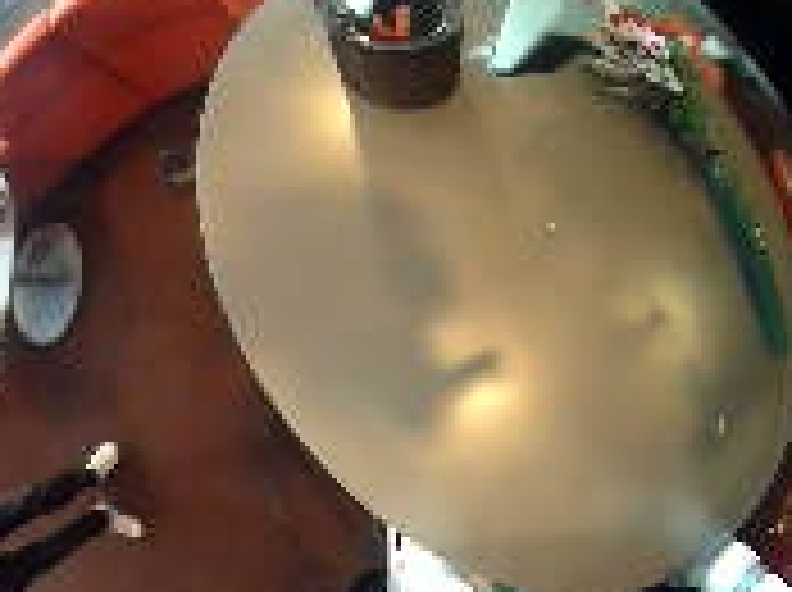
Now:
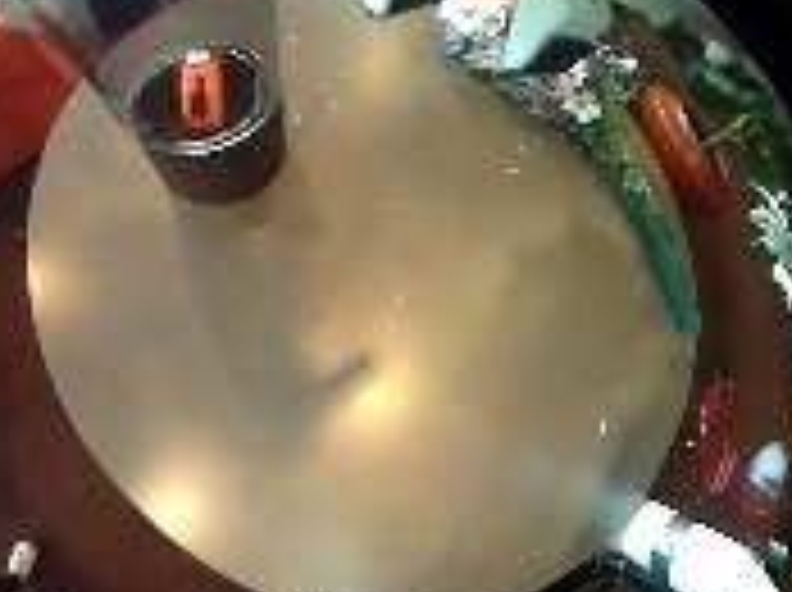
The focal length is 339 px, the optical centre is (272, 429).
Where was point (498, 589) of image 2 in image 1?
[591, 574]
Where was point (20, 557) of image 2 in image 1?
[102, 457]
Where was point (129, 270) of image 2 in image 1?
[301, 152]
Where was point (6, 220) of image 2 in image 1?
[157, 142]
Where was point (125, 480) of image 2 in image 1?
[251, 346]
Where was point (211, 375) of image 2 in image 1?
[364, 256]
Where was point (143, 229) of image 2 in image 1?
[320, 120]
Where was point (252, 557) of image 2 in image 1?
[358, 455]
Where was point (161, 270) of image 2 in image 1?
[332, 156]
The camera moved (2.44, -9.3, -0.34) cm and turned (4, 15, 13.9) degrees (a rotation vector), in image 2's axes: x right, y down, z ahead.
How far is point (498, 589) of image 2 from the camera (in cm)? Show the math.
In image 1: (591, 574)
Lens distortion: too large to triangulate
Depth ≈ 33.6 cm
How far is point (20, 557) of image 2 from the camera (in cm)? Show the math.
In image 1: (102, 457)
Lens distortion: too large to triangulate
Depth ≈ 114.4 cm
